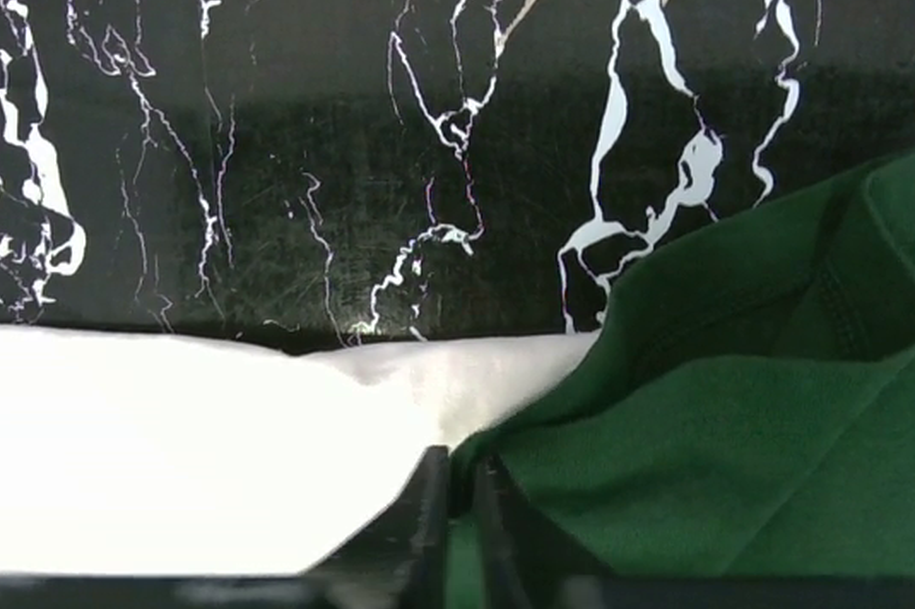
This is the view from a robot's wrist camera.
Input: With the gripper at the image centre, which of its sides is less likely to bump the white cloth near (79, 454), right or left?
Output: Right
Input: Once the photo is flipped top to bottom, which side of the frame holds the white cloth near (79, 454), right or left?
Output: Left
